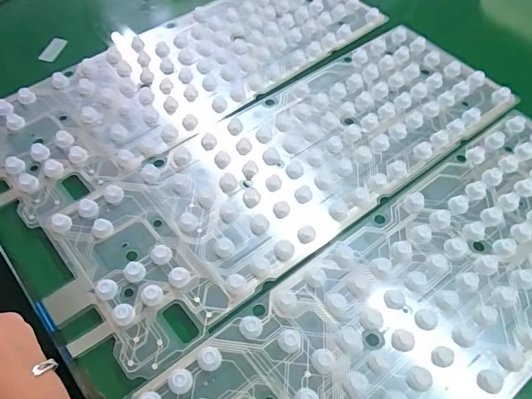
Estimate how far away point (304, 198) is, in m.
0.273
